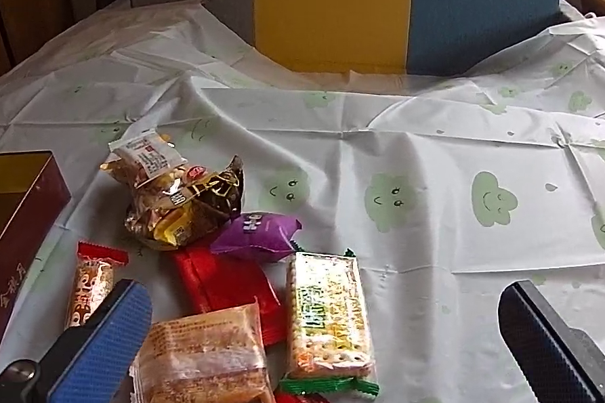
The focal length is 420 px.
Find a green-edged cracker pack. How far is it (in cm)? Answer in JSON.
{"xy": [328, 320], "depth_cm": 24.8}
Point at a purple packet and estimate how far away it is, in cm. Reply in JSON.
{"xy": [255, 232], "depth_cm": 27.9}
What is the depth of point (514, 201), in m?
0.36
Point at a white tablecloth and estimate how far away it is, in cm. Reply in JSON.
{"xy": [530, 229], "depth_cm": 33.1}
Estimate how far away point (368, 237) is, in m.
0.33
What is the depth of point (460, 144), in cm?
42.5
